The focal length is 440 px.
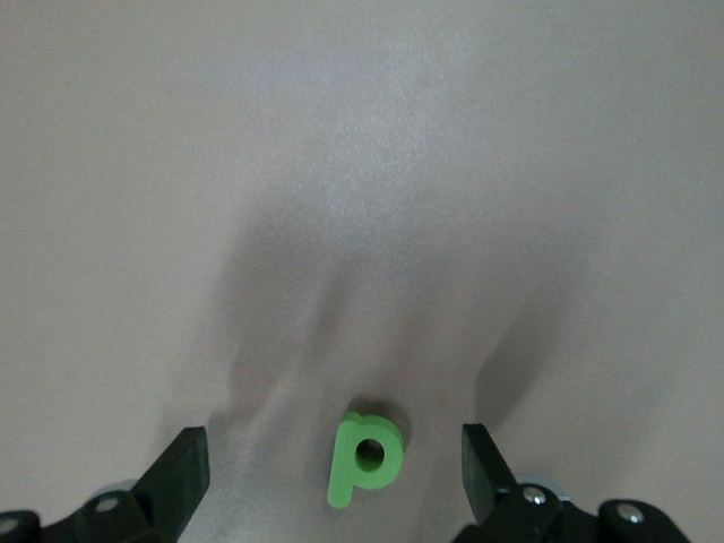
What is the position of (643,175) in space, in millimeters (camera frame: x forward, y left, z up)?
(150, -96, 34)

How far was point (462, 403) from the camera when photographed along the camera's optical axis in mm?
156

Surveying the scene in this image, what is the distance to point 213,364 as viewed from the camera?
0.158 meters

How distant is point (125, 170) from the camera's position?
0.510 feet

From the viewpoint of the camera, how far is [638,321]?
0.500ft

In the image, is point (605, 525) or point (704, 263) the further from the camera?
point (704, 263)

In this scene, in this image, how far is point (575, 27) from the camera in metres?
0.147

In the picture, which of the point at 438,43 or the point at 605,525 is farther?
the point at 438,43

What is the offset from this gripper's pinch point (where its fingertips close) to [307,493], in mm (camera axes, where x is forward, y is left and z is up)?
(-4, 10, -21)

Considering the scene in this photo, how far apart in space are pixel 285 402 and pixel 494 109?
0.416ft

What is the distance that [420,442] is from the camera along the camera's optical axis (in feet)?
0.518

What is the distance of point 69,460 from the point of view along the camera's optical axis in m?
0.162

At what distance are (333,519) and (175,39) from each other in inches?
7.16

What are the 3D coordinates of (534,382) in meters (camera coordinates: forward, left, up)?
(0.155, -0.060, -0.039)

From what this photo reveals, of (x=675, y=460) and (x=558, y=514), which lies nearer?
(x=558, y=514)

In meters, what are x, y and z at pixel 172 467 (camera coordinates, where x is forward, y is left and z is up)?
(0.122, 0.054, -0.055)

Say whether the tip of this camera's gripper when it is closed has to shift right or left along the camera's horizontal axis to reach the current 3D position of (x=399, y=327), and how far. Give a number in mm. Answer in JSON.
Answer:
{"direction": "right", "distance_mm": 23}

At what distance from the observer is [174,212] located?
156mm

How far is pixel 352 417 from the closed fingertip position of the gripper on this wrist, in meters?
0.016

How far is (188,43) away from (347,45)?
0.056 meters

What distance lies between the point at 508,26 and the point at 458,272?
86 millimetres

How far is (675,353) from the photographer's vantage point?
0.153 m

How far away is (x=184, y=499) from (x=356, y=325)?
0.248 feet

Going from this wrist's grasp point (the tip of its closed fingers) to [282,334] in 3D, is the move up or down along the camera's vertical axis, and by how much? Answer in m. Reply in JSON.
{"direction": "up", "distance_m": 0.038}

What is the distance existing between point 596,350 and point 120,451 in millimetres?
177
